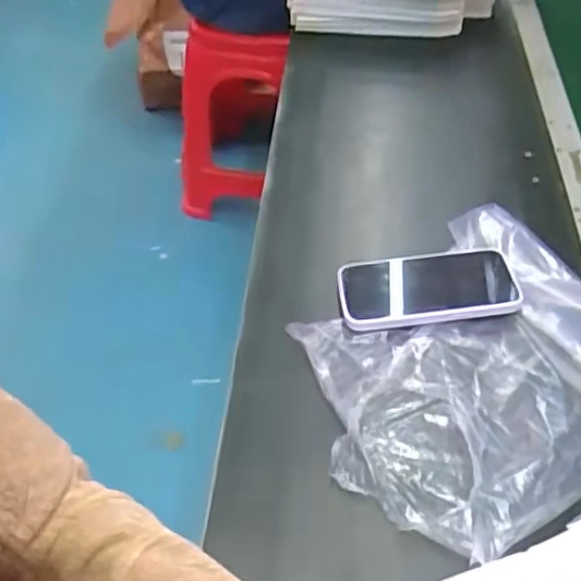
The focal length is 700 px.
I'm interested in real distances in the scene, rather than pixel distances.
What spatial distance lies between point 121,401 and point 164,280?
31.2cm

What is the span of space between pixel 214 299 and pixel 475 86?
0.995 metres

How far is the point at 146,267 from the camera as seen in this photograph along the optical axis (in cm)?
174.6

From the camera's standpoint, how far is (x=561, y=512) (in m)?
0.440

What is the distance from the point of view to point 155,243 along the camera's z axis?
1.766 meters

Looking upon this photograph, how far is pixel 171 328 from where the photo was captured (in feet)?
5.536

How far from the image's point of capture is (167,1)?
1885 mm

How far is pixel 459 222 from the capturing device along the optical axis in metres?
0.629

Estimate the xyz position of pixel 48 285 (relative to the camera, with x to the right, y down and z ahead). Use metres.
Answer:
(-0.629, -0.013, 1.877)

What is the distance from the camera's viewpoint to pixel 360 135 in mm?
806

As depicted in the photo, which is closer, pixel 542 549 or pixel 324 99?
pixel 542 549

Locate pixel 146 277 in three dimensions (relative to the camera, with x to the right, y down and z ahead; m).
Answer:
(-0.349, -0.031, 1.738)

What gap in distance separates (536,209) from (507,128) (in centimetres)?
10.6

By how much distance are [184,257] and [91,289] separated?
0.280m

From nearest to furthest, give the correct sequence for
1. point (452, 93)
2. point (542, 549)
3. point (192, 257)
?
point (542, 549) < point (452, 93) < point (192, 257)

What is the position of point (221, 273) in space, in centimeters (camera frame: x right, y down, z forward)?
(-16.1, -4.1, 167.2)

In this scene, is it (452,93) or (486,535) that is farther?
(452,93)

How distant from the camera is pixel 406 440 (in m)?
0.503

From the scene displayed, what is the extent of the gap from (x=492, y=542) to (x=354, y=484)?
0.100 metres

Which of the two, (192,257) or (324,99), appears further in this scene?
(192,257)

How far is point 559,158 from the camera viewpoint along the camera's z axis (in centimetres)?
71.1

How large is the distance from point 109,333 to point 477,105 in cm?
121.9

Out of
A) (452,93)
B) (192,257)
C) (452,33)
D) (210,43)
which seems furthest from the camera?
(192,257)
